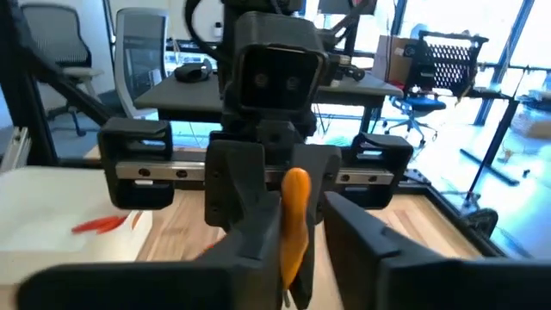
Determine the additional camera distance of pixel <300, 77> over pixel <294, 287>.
5.0 cm

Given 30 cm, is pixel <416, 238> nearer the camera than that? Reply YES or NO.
NO

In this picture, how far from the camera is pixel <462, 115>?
375.8 cm

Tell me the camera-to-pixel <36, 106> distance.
43.9 cm

